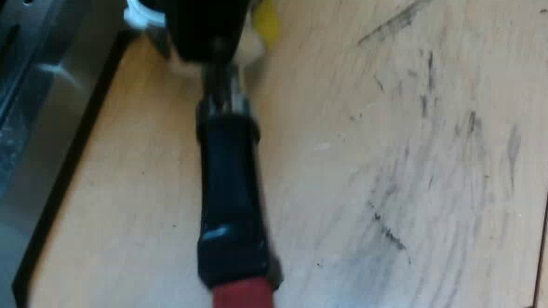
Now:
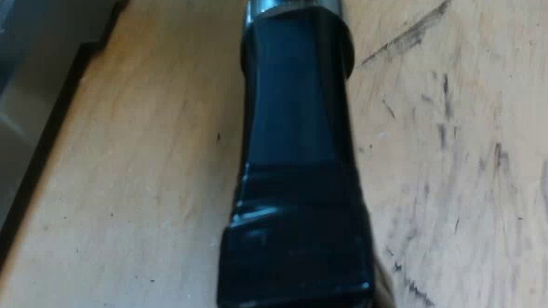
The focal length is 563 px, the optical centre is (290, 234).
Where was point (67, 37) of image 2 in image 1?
[107, 26]
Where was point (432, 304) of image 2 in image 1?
[403, 248]
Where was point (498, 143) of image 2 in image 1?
[472, 112]
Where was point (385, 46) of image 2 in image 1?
[379, 28]
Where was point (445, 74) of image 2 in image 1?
[430, 52]
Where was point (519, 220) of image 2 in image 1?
[485, 177]
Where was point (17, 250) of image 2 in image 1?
[68, 201]
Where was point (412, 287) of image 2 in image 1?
[388, 234]
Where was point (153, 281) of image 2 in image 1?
[174, 226]
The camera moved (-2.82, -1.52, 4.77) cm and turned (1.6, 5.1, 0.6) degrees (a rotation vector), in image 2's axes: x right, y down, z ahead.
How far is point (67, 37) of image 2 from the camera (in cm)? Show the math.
Same point in image 1: (107, 26)
Lens distortion: small
Without the rotation = (107, 26) rotated by (-1.6, -5.1, -0.6) degrees = (50, 39)
Shift in x = 50 - 67 = -17 px
Pixels from centre = 50 - 290 = -240 px
Depth = (focal length · move right - pixels from centre · move ahead) / shift = (563 · (-2.82) - (-240) · 4.77) / (-17) = (-1587.66 - (-1144.8)) / (-17) = -442.86 / (-17) = 26.1 cm
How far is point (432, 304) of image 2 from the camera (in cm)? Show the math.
Same point in image 1: (403, 248)
Lens distortion: small
Without the rotation = (403, 248) rotated by (-1.6, -5.1, -0.6) degrees = (352, 263)
Shift in x = 352 - 432 = -80 px
Pixels from centre = 352 - 290 = 62 px
Depth = (focal length · move right - pixels from centre · move ahead) / shift = (563 · (-2.82) - 62 · 4.77) / (-80) = (-1587.66 - 295.74) / (-80) = -1883.4 / (-80) = 23.5 cm
